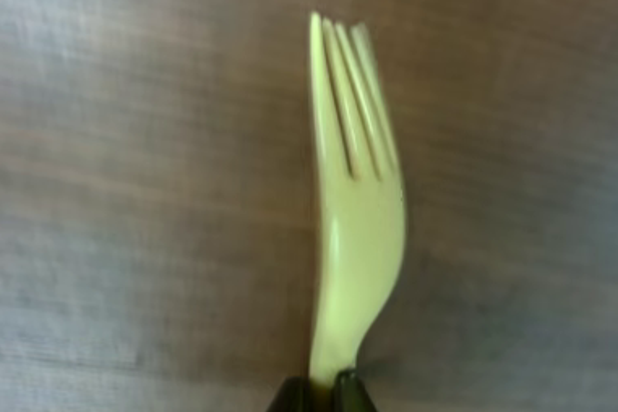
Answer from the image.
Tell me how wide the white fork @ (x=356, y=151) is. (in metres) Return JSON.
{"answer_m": 0.015}

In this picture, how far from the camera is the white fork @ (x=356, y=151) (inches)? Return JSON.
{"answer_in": 3.7}

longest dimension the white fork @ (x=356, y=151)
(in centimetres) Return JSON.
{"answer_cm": 6.1}

